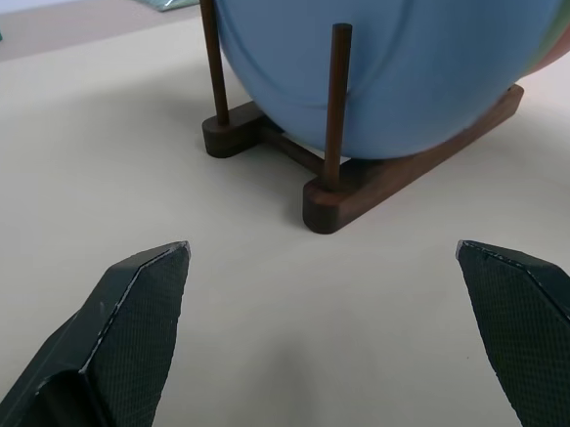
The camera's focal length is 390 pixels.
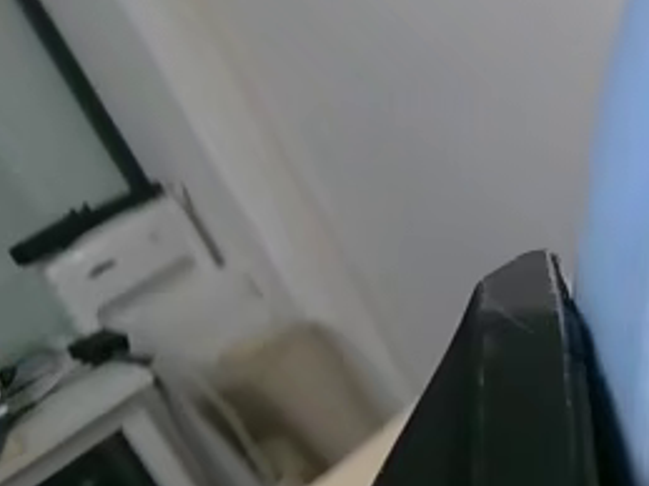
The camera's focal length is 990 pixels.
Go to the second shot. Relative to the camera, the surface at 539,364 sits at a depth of 7 cm.
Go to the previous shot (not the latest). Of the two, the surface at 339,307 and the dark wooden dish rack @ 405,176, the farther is the dark wooden dish rack @ 405,176.
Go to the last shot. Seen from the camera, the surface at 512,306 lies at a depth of 8 cm.
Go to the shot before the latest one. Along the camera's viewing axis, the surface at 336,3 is 15 cm out.
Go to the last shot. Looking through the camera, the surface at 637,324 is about 7 cm away.
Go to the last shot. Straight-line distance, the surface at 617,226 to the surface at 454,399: 2 cm.
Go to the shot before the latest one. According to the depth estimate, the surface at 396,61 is 14 cm from the camera.
